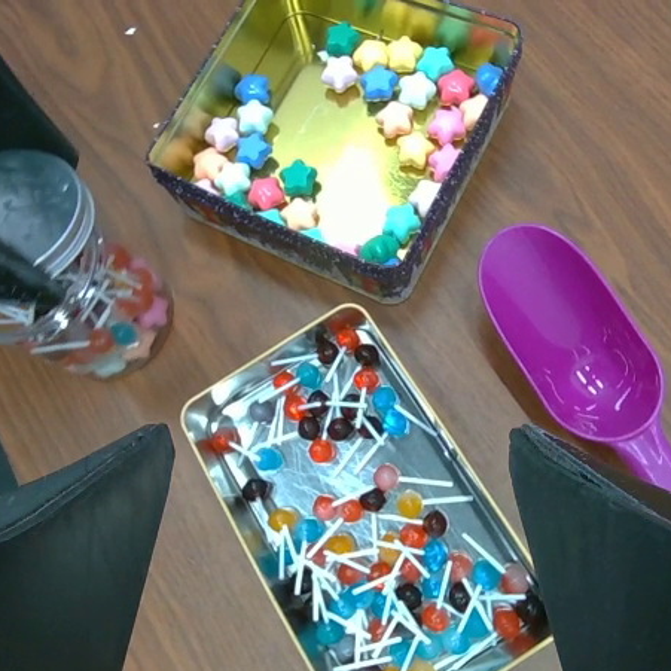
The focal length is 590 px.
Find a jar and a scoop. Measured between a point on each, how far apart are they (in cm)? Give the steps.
Jar: pixel (110, 323), depth ≈ 32.3 cm
Scoop: pixel (566, 328), depth ≈ 31.9 cm
Difference in the image plane ≈ 25.0 cm
Depth difference = 32.3 − 31.9 = 0.4 cm
Total distance = √(difference in the image plane² + depth difference²) = √(25.0² + 0.4²) = 25.0 cm
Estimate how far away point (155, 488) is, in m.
0.137
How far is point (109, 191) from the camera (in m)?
0.404
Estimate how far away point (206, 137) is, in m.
0.383
